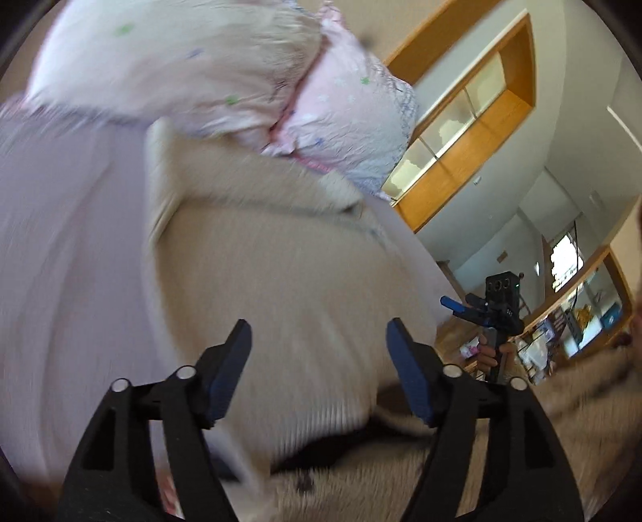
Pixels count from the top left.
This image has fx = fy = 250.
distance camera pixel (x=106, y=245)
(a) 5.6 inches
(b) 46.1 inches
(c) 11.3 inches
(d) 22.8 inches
a
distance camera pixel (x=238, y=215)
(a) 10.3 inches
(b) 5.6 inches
a
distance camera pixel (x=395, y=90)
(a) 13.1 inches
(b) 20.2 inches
b
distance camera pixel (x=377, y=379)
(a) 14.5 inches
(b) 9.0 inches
b
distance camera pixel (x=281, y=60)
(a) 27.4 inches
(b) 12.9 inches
b
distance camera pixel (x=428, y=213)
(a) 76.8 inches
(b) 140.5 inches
a
